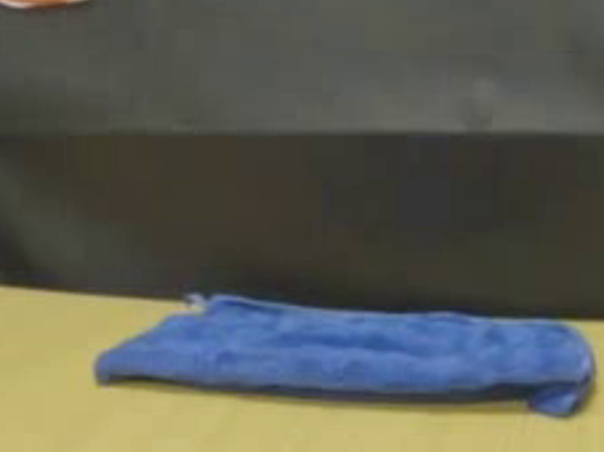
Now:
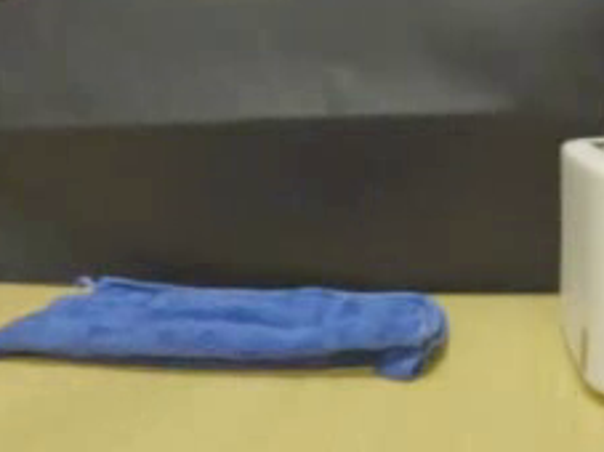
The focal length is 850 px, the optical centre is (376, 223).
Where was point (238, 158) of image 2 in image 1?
[367, 171]
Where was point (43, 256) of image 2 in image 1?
[150, 271]
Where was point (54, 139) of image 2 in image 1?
[163, 145]
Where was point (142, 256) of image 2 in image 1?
[256, 271]
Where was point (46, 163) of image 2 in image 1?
[153, 170]
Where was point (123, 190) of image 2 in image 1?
[238, 201]
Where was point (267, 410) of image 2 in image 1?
[424, 449]
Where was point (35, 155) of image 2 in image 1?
[142, 161]
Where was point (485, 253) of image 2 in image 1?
out of view
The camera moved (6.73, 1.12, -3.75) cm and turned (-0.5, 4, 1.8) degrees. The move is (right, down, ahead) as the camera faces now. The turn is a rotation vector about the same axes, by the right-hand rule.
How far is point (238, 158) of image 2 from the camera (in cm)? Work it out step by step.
In image 1: (367, 171)
Lens distortion: too large to triangulate
Estimated depth ≈ 78.7 cm
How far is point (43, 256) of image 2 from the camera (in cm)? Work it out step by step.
In image 1: (150, 271)
Lens distortion: too large to triangulate
Estimated depth ≈ 88.6 cm
